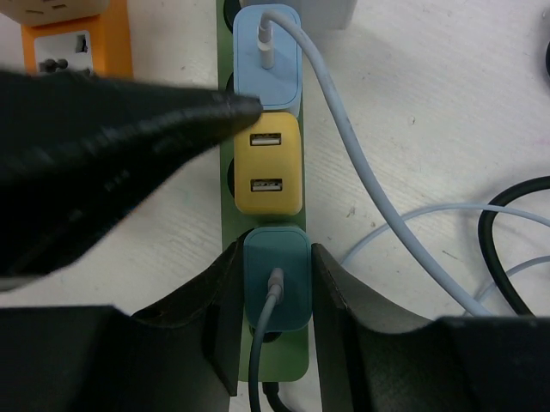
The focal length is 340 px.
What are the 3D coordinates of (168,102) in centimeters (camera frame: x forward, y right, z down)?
(7.5, -2.5, -2.4)

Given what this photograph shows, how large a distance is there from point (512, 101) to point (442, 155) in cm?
5.0

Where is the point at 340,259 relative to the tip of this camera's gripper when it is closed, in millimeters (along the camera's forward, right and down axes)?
(56, 37, 11)

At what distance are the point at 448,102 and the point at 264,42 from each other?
0.425 ft

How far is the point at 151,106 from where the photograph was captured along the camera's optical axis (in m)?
0.07

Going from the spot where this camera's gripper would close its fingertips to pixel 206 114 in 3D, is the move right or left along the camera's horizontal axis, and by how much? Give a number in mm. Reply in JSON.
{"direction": "left", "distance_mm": 17}

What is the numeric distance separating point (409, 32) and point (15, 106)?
21.0 cm

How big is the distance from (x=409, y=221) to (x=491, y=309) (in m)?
0.07

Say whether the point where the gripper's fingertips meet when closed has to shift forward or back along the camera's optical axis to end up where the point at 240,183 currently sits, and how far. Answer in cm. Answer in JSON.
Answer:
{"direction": "back", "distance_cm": 1.9}

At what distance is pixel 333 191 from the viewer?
0.20 meters

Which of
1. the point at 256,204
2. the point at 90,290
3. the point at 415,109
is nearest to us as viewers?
the point at 256,204

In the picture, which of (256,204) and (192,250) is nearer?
(256,204)

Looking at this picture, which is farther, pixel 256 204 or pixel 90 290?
pixel 90 290

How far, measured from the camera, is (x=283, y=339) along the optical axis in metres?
0.18

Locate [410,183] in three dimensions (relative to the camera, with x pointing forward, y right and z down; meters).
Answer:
(0.200, 0.076, -0.017)

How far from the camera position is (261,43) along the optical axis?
12.1 centimetres

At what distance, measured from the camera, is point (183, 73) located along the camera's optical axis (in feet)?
0.70

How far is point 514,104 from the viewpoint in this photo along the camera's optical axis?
0.19m

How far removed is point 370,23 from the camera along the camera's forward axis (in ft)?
0.66

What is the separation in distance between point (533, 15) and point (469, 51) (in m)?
0.04

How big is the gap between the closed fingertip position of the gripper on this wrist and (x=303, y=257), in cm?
1.8

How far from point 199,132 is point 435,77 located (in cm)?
17.0

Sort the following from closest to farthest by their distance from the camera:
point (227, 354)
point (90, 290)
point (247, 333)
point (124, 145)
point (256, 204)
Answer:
point (124, 145)
point (227, 354)
point (256, 204)
point (247, 333)
point (90, 290)

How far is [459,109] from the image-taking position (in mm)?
197

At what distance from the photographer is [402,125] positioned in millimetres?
200

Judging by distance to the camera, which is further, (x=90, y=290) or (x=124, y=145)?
(x=90, y=290)

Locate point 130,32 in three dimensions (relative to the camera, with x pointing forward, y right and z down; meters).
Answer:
(0.215, -0.098, -0.115)
